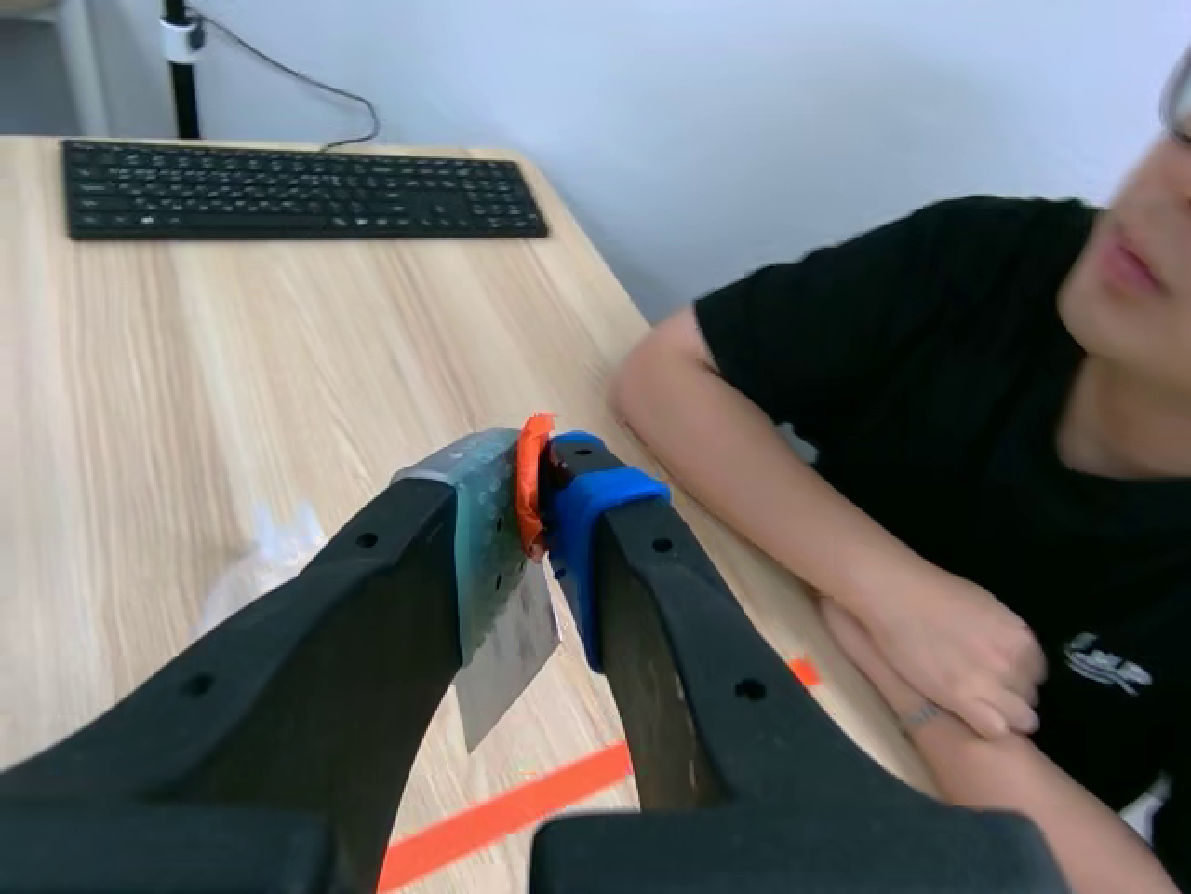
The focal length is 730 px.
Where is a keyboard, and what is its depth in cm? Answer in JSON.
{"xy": [296, 185], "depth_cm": 65.7}
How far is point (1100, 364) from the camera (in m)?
0.424
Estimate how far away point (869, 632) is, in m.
0.496
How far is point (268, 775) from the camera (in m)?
0.064
